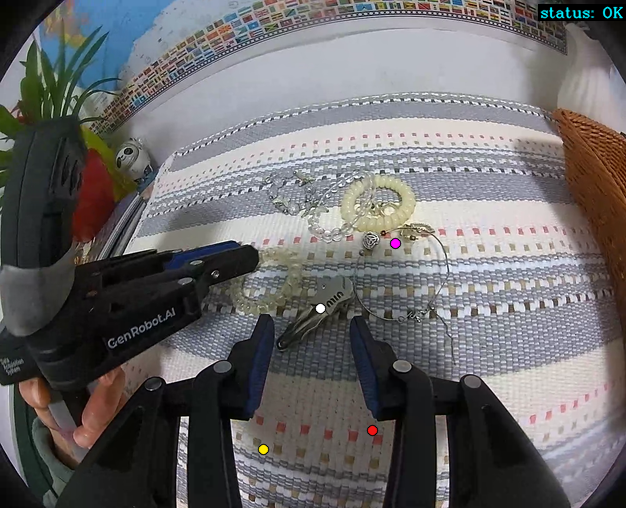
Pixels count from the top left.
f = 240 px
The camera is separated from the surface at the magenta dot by 14.9 cm.
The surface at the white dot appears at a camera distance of 13.4 cm.
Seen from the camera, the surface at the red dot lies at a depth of 9.6 cm.
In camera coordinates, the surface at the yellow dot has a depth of 10.2 cm.
